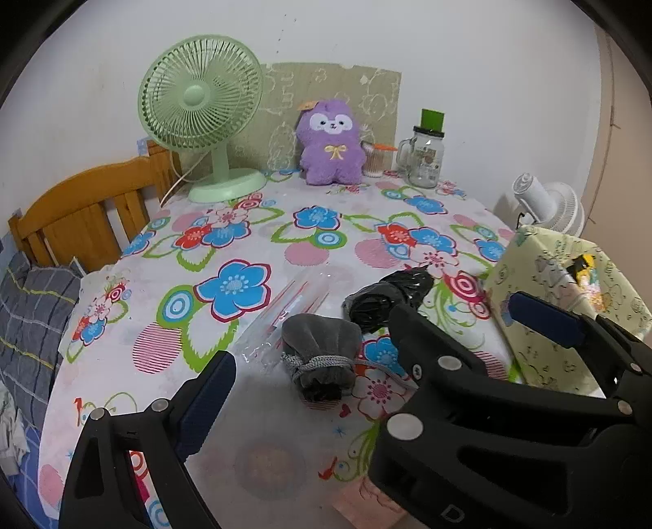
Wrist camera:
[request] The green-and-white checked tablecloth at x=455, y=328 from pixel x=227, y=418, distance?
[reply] I can't answer that: there isn't a green-and-white checked tablecloth in the photo.
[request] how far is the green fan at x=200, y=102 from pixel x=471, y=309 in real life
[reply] 464 mm.
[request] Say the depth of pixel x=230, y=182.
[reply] 450 mm.
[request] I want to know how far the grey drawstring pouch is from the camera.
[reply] 156 mm.
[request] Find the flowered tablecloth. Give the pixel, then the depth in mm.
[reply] x=228, y=252, 301 mm
